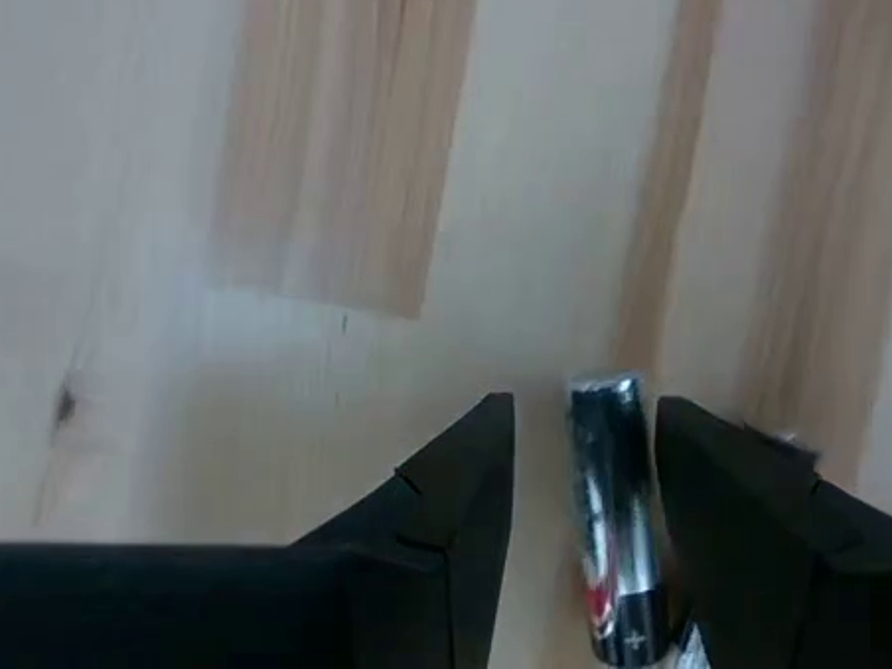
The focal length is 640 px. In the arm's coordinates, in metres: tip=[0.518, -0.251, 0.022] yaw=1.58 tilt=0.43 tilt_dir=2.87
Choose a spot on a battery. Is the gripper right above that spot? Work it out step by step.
Battery: pixel (610, 502)
Going straight down, the gripper lands at: (588, 432)
Error right in the image: about 0.002 m
Error up in the image: about -0.011 m
Image right, in the arm's axes = (cos(yaw), sin(yaw)) = (cos(1.58), sin(1.58)) = (-0.009, 1.000)
Image up, in the arm's axes = (-sin(yaw), cos(yaw)) = (-1.000, -0.009)
Move = error right * image right + error up * image up = 0.002 * (-0.009, 1.000) + (-0.011) * (-1.000, -0.009) = (0.011, 0.002) m
Goal = tip + move = (0.518, -0.251) + (0.011, 0.002) = (0.529, -0.249) m
Distance to move = sqrt(0.011^2 + 0.002^2) = 0.011 m
Lined up (within 0.02 m)? 0.011 < 0.02, so yes
